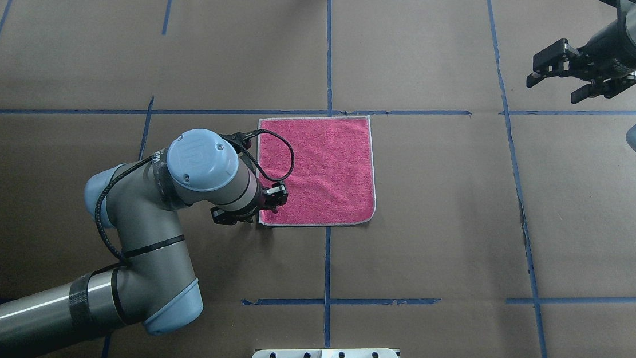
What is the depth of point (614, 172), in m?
0.851
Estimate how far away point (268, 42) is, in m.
0.966
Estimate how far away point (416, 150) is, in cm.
86.4
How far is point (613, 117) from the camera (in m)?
0.895
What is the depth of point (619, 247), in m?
0.795
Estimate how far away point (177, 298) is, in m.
0.500
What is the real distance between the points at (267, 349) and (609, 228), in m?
0.713
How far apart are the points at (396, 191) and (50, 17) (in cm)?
94.0
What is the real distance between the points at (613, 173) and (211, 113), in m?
0.881
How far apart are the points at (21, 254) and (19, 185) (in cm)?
14.6
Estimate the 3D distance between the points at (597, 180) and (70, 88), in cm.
117.7
